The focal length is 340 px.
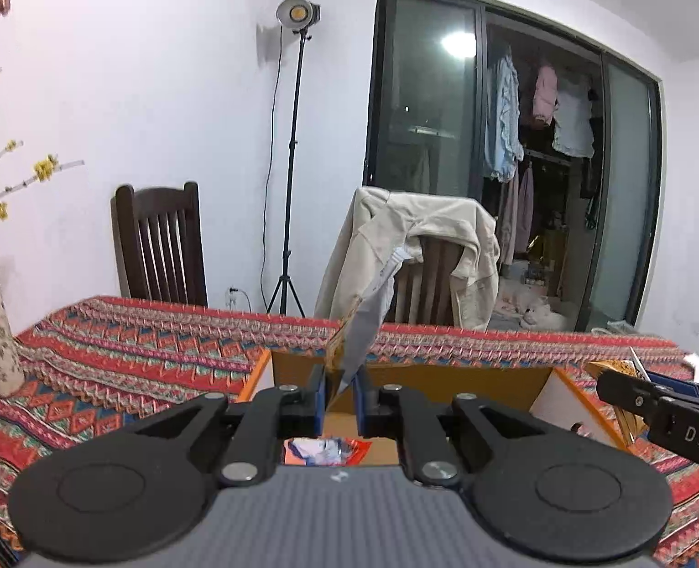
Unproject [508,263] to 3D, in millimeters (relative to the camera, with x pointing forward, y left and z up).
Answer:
(2990, -1508, 202)

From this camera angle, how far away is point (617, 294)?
81.51 inches

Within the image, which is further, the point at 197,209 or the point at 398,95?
the point at 398,95

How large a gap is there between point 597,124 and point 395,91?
2.021 meters

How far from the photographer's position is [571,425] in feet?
0.908

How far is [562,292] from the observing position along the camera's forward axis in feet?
10.973

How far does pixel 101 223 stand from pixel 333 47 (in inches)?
60.50

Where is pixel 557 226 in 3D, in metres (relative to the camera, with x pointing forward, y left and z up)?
(3.397, -2.413, 0.666)

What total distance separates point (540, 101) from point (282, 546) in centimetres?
286.8

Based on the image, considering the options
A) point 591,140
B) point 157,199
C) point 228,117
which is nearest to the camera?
point 157,199

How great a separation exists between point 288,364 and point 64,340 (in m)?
0.384

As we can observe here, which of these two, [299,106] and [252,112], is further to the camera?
[299,106]

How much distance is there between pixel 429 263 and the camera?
3.714 ft

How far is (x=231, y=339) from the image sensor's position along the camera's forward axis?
489 mm

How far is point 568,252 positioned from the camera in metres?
3.302

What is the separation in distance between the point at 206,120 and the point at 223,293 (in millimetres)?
709

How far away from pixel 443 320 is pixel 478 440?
113.8 cm

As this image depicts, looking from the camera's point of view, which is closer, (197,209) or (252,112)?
(197,209)

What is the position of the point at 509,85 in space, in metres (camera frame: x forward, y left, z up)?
(2.083, -1.238, 1.525)

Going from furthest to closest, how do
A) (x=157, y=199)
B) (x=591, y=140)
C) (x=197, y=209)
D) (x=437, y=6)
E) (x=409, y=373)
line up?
(x=591, y=140) → (x=437, y=6) → (x=197, y=209) → (x=157, y=199) → (x=409, y=373)

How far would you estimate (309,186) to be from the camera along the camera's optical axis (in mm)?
1701

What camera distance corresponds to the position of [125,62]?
54.1cm

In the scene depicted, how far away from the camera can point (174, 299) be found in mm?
900
